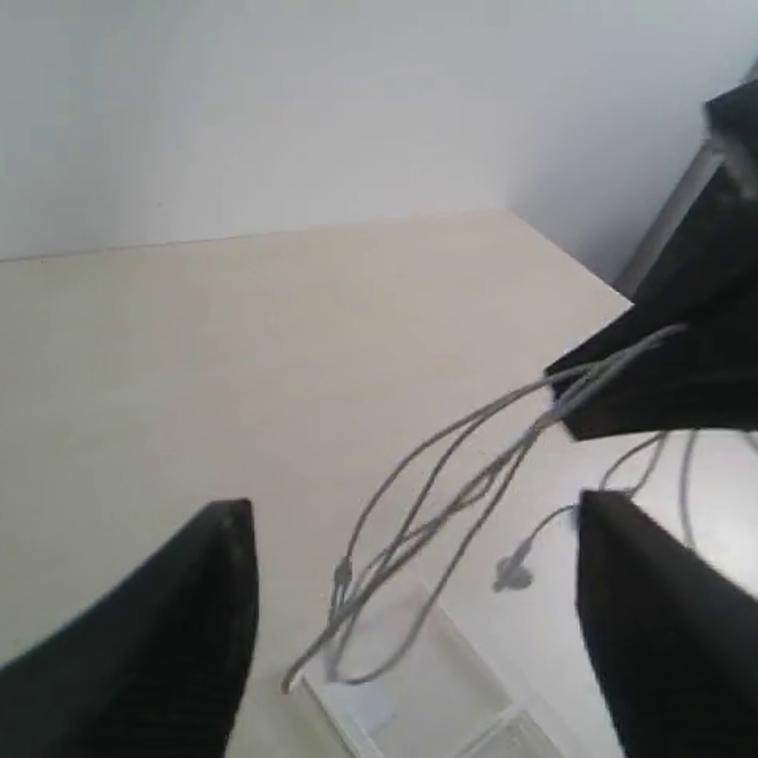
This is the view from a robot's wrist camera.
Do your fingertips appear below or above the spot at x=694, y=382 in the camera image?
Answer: Below.
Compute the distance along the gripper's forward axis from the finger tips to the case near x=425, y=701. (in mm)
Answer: About 245mm.
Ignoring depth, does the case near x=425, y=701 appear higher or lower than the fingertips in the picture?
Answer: Lower.
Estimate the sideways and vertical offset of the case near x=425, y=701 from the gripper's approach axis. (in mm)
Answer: Right 9mm / down 275mm.
